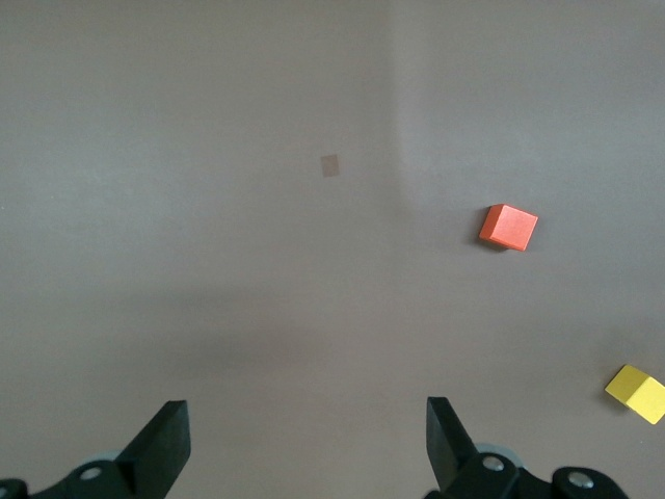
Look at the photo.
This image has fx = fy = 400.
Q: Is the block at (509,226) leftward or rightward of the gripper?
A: Compared with the jaws, the block at (509,226) is off to the right.
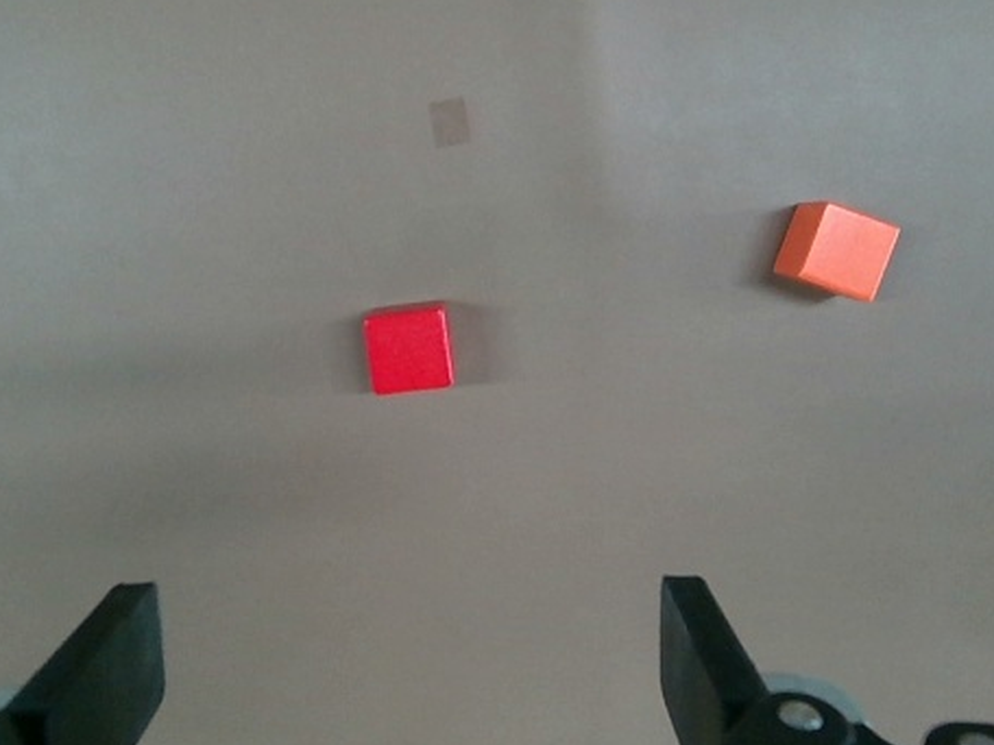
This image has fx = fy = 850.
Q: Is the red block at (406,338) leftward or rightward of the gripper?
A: Compared with the jaws, the red block at (406,338) is off to the left.
